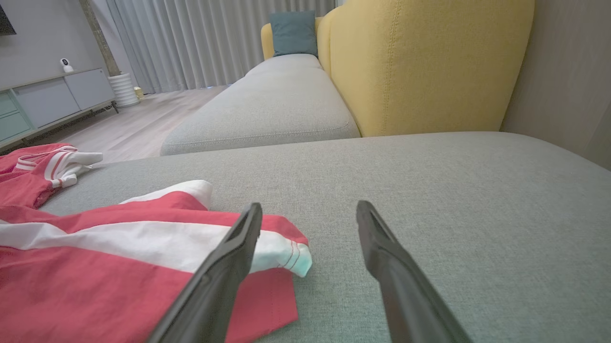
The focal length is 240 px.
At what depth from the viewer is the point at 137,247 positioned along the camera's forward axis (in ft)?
0.540

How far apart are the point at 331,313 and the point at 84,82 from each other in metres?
3.317

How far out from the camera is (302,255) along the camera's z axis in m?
0.168

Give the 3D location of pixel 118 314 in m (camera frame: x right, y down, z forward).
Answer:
(-0.114, 0.076, 0.138)

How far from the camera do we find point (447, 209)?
0.235 meters

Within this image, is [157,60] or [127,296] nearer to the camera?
[127,296]

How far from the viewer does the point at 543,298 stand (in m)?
0.156

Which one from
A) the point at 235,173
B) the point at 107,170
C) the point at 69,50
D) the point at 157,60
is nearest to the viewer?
the point at 235,173

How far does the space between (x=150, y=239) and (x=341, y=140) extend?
0.332m

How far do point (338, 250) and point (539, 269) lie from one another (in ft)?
0.511

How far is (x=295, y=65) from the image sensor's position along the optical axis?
1604mm

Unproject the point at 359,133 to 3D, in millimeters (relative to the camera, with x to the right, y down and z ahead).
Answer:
(147, -157, 646)

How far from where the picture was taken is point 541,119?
0.448m

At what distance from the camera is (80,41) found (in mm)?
2566

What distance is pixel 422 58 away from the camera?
45.8cm

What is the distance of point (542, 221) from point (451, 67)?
0.377m

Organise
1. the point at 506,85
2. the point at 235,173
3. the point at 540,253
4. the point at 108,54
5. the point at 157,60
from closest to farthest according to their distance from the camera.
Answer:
the point at 540,253, the point at 235,173, the point at 506,85, the point at 108,54, the point at 157,60

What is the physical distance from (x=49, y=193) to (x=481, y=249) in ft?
1.833

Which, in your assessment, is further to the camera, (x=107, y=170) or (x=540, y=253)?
(x=107, y=170)

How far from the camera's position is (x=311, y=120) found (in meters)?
0.626

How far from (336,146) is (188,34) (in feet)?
12.900

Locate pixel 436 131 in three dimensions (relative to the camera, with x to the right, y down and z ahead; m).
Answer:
(0.301, -0.135, 0.535)

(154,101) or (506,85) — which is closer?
(506,85)
